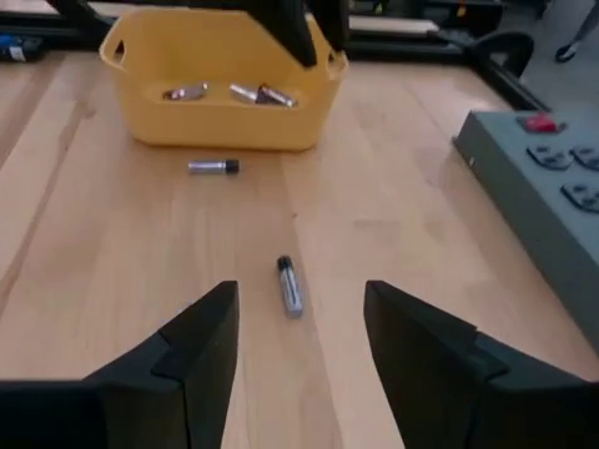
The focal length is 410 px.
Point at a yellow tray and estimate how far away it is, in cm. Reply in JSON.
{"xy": [189, 45], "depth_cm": 41.3}
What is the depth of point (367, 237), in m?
0.30
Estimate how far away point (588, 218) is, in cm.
28.1
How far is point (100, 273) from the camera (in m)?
0.26
